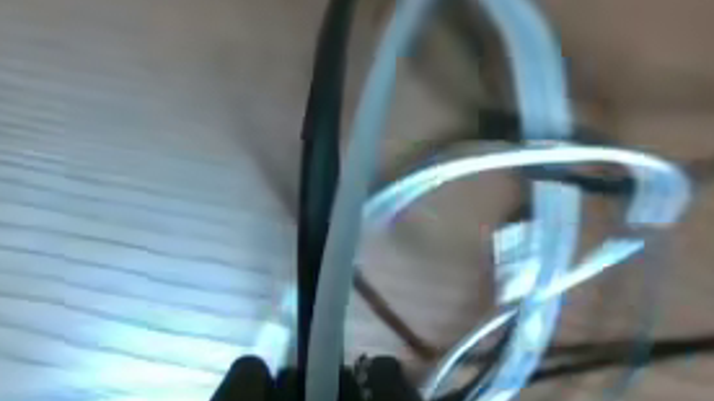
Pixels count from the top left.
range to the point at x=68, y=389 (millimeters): 264
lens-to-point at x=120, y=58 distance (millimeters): 243
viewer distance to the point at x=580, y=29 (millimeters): 271
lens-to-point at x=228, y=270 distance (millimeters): 266
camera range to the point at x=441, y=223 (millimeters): 276
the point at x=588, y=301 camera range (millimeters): 294
